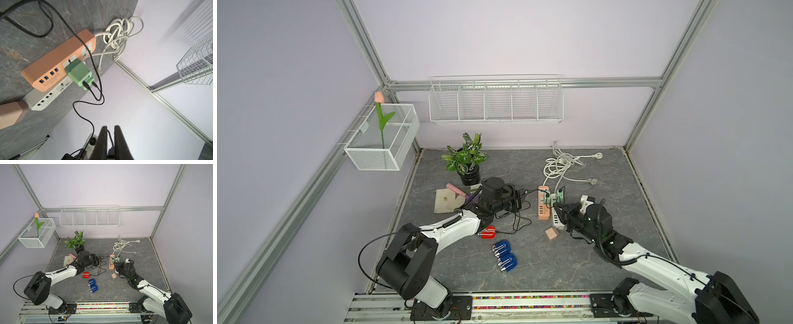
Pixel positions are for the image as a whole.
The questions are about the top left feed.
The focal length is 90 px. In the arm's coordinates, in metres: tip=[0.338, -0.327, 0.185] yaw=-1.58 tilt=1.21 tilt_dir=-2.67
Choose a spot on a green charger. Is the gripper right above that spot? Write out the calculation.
Green charger: at (78, 72)
Spot straight below the gripper: (4, 33)
Offset right in the picture: about 0.019 m
Offset up in the picture: about -0.090 m
Picture right, in the arm's axes = (cos(yaw), sin(yaw)) = (cos(-1.58), sin(-1.58)) = (-0.009, -1.000)
Picture up, in the arm's axes = (-sin(yaw), cos(yaw)) = (1.000, -0.009)
Move = offset right * picture right + offset up * picture up = 0.019 * (-0.009, -1.000) + (-0.090) * (1.000, -0.009) = (-0.090, -0.018) m
Goal = tip + move = (0.338, -0.327) + (-0.090, -0.018) = (0.248, -0.345) m
Distance to move = sqrt((-0.090)^2 + (-0.018)^2) = 0.092 m
Lined up (within 0.02 m)? 0.092 >= 0.02, so no
